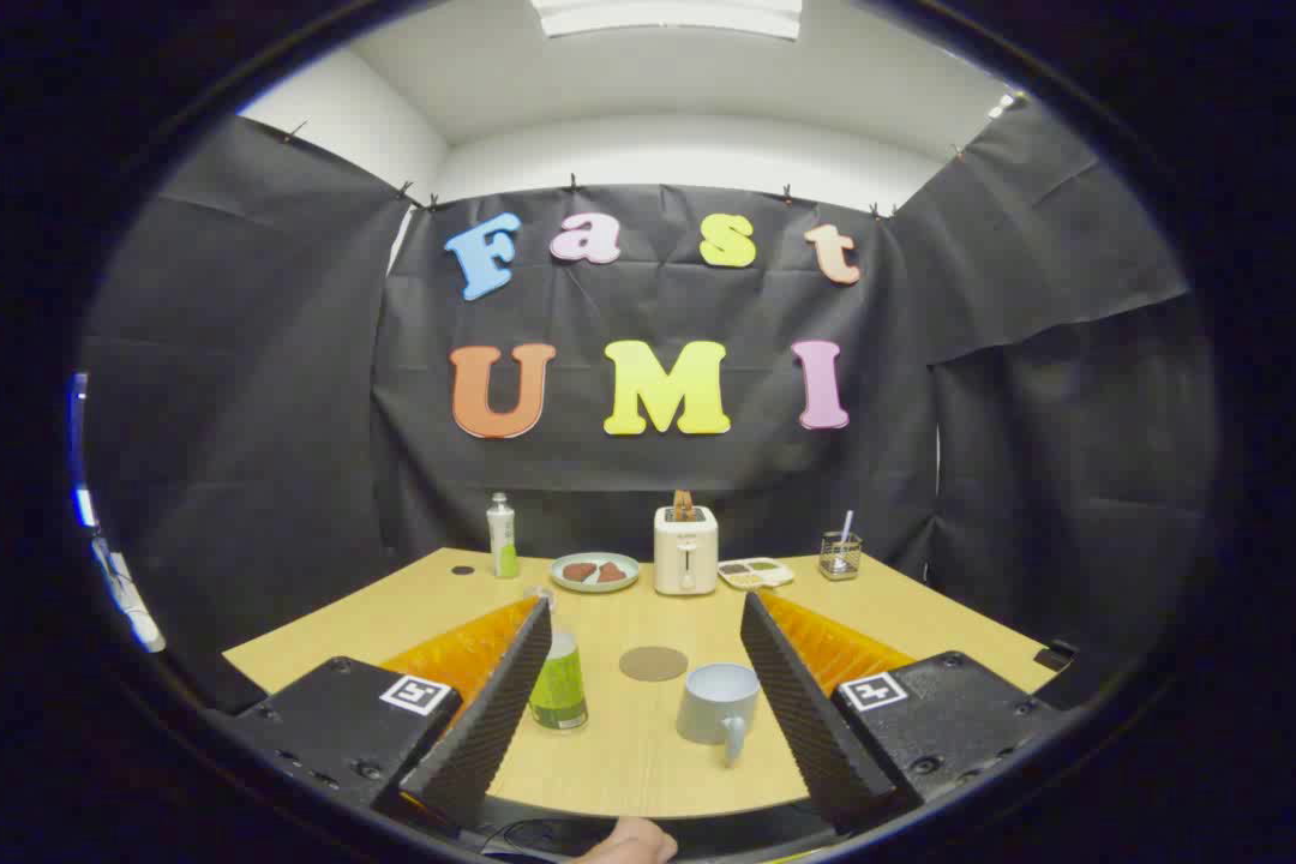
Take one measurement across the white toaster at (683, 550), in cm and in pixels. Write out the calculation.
True span ≈ 11.9 cm
Edges: (654, 550), (716, 550)
Span in the image = 716 − 654 = 62 px
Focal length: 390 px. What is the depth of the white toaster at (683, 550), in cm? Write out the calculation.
Distance from the camera = focal length × true span / span in the image = 390 × 11.9 / 62 = 74.9 cm
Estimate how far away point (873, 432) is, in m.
1.034
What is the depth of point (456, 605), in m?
0.578
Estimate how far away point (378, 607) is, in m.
0.496
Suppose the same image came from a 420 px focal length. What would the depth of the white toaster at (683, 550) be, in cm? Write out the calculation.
Distance from the camera = focal length × true span / span in the image = 420 × 11.9 / 62 = 80.6 cm
